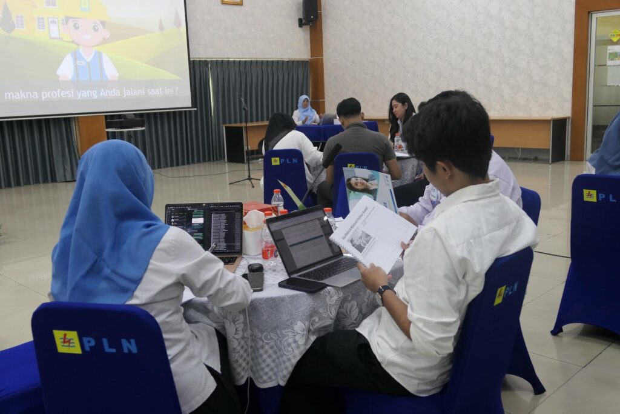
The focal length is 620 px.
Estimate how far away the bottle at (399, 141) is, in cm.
585.0
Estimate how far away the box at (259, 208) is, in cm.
321.8
